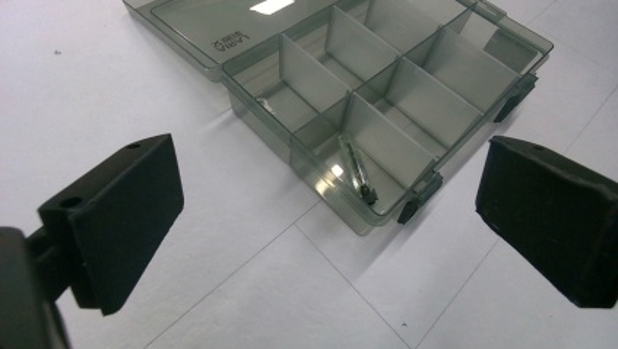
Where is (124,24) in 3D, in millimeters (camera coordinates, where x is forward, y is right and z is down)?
(259, -152, -124)

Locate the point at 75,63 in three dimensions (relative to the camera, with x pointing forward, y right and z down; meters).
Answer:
(0.235, -0.175, -0.083)

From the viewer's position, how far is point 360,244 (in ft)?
0.617

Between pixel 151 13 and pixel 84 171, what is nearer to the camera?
pixel 84 171

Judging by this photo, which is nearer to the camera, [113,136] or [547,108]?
[113,136]

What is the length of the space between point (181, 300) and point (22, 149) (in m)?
0.144

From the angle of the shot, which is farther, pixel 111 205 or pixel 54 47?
pixel 54 47

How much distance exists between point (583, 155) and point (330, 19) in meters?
0.213

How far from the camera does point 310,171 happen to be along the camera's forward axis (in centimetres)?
18.3

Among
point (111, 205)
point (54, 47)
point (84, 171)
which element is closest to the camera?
point (111, 205)

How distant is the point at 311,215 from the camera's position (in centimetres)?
19.5

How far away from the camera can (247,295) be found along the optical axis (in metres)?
0.170

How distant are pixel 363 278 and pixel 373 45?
15.4 cm

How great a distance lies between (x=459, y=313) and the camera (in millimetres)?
175

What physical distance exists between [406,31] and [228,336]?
9.67 inches

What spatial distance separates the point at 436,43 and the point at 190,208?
207 mm

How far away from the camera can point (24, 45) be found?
0.239 m

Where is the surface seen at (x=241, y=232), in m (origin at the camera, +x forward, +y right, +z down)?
(0.186, -0.039, 0.034)

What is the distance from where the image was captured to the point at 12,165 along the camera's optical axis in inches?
7.60

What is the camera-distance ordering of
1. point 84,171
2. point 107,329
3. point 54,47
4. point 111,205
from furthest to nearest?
1. point 54,47
2. point 84,171
3. point 107,329
4. point 111,205

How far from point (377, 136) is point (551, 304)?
0.139 metres

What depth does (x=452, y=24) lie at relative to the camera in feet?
0.761

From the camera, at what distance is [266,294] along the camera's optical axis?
0.560ft
